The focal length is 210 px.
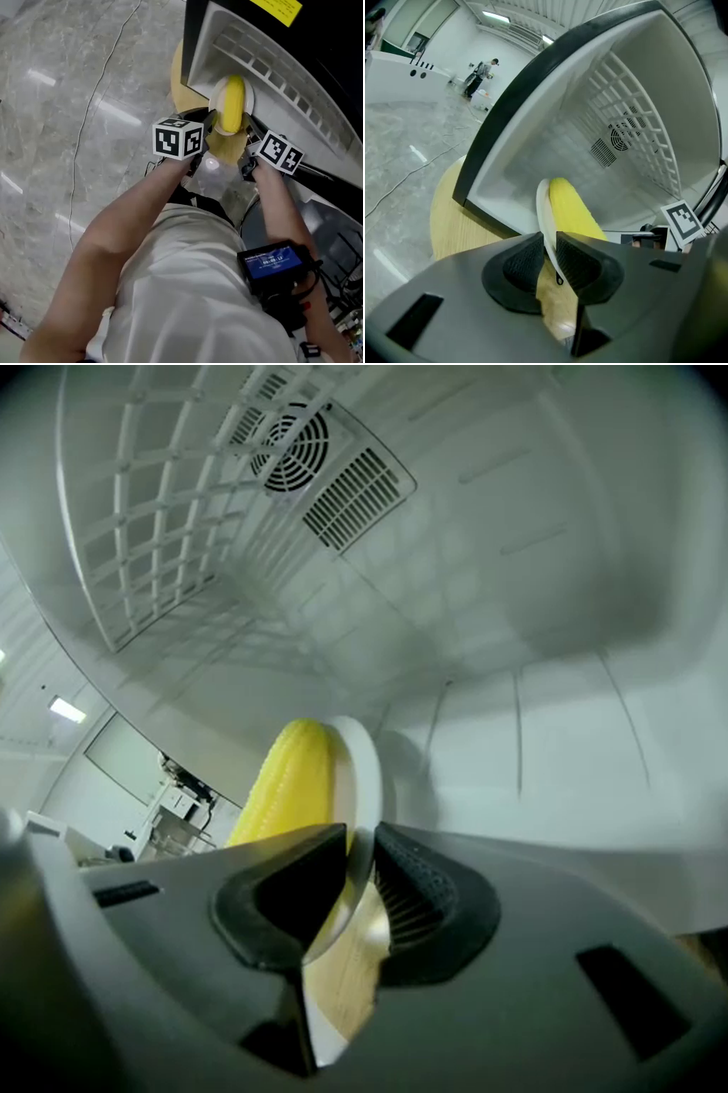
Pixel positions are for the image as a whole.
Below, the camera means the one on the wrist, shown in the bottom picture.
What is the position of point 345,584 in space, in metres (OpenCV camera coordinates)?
(-0.018, -0.144, 0.188)

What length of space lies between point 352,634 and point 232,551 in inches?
6.74

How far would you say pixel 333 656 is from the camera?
0.273 metres

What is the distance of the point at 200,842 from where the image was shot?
204.3 centimetres

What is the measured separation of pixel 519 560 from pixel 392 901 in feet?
0.764

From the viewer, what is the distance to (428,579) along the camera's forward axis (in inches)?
6.11

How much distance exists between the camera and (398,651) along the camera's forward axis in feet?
0.735

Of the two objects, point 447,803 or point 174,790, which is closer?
point 447,803

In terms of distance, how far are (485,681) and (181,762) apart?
0.290 m

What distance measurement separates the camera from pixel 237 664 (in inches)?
8.79

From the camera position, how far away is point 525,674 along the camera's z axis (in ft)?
0.434

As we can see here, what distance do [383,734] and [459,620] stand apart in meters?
0.126

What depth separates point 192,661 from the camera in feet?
0.612

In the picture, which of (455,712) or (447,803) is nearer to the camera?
(447,803)

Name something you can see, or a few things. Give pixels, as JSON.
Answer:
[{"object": "corn", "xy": [289, 777]}, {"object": "wire shelf", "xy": [150, 493]}, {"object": "fan vent", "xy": [333, 479]}, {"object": "plate", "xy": [366, 772]}]

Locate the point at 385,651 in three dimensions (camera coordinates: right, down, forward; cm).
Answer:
(2.5, -8.7, 23.2)

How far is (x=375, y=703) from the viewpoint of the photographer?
244mm

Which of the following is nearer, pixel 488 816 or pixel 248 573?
pixel 488 816
